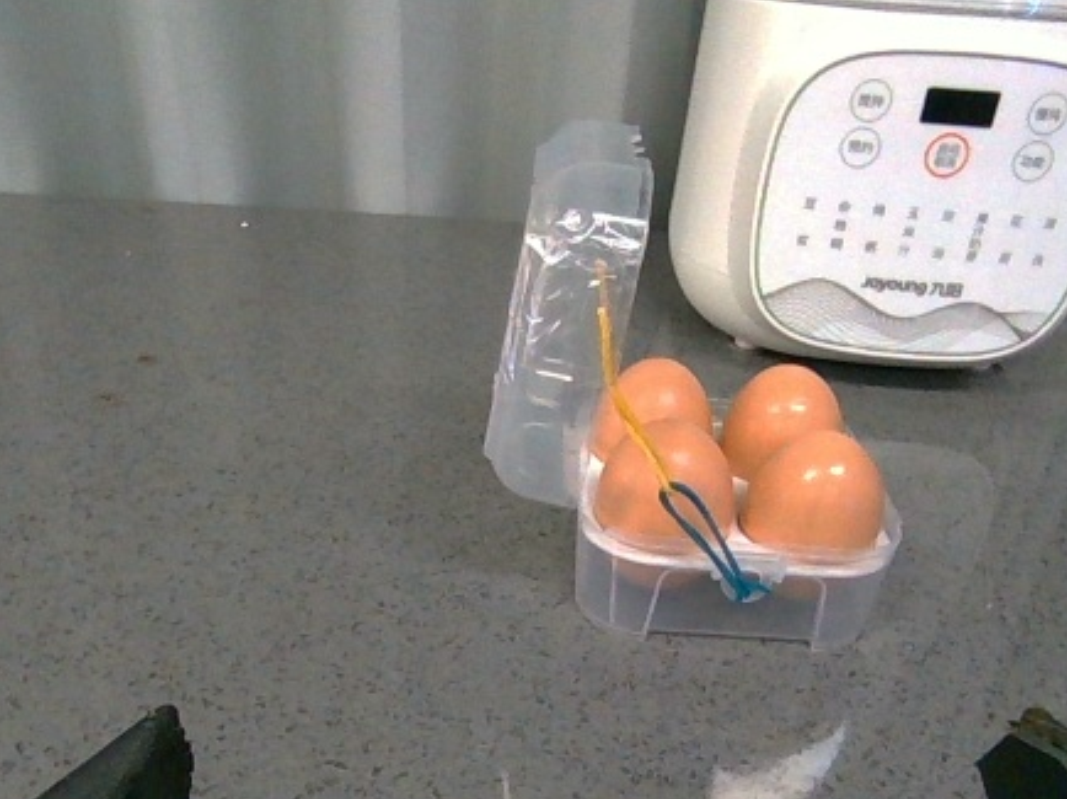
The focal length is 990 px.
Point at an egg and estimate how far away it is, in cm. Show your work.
Pixel: (815, 497)
Edge pixels: (748, 492), (883, 492)
Span in the image = 883 - 748 = 135 px
Real span ≈ 4.0 cm
Depth = focal length * real span / span in the image = 990 * 4.0 / 135 = 29.3 cm
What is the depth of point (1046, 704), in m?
0.294
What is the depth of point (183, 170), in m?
0.725
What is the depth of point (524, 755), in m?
0.266
